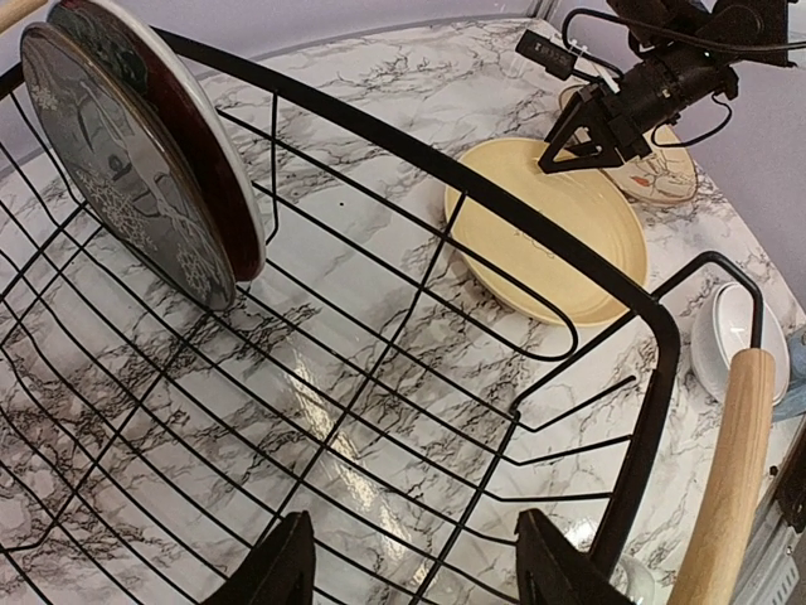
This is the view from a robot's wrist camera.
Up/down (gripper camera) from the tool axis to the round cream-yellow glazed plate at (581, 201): Up.
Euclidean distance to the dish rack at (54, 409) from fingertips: 12.0 inches.
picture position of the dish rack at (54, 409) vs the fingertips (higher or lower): Higher.
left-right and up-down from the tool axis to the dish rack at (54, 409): Left: 10.6 inches and down: 3.0 inches.
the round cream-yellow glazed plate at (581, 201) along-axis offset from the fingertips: 13.1 inches.
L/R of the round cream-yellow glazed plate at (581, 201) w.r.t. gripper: Right.
